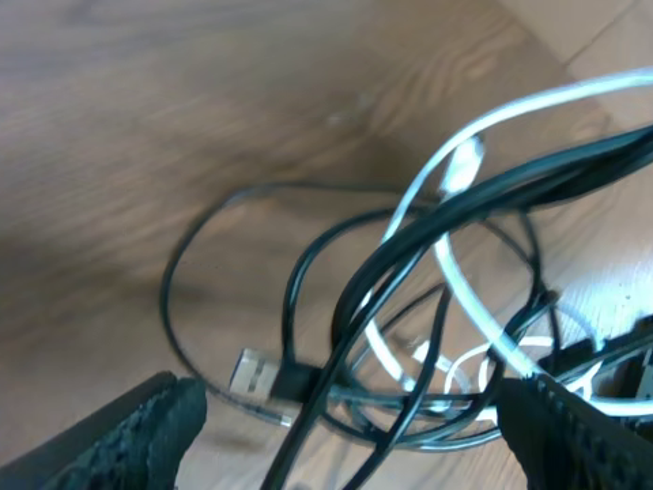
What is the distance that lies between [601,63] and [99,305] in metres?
0.82

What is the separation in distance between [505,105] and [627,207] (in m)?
0.24

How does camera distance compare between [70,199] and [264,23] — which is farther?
[264,23]

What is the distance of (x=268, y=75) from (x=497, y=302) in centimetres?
34.1

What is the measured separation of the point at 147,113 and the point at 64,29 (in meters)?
0.11

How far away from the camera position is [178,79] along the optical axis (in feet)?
1.40

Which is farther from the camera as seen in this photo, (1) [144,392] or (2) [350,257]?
(2) [350,257]

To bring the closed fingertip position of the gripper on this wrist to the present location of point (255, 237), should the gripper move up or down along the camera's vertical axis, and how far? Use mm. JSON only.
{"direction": "up", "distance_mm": 40}

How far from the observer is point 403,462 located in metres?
0.34

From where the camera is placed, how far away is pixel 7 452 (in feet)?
0.86

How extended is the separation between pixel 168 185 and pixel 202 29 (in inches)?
7.90

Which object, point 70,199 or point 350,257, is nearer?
point 70,199

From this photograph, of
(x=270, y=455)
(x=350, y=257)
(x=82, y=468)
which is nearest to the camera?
(x=82, y=468)

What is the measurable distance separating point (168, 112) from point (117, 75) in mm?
54

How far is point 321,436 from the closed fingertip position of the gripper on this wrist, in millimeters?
257

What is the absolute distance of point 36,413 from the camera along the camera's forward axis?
275 mm

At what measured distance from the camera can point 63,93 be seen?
37.7cm

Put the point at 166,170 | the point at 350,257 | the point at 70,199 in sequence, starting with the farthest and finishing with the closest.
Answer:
the point at 350,257
the point at 166,170
the point at 70,199

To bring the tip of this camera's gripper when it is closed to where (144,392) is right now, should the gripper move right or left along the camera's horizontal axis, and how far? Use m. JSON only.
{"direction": "left", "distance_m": 0.039}

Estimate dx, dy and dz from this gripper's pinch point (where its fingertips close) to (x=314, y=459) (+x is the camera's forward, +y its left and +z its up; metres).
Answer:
(0.224, 0.014, -0.121)

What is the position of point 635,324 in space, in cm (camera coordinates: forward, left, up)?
(52.2, -38.6, -9.9)

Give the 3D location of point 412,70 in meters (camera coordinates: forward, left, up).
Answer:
(0.580, -0.115, 0.233)

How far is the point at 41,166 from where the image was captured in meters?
0.34

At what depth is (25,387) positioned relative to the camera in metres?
0.28

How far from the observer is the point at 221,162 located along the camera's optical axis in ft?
1.32

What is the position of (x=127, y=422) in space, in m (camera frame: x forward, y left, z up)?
(0.076, 0.033, -0.030)

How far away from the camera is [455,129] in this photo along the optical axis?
55.6 centimetres
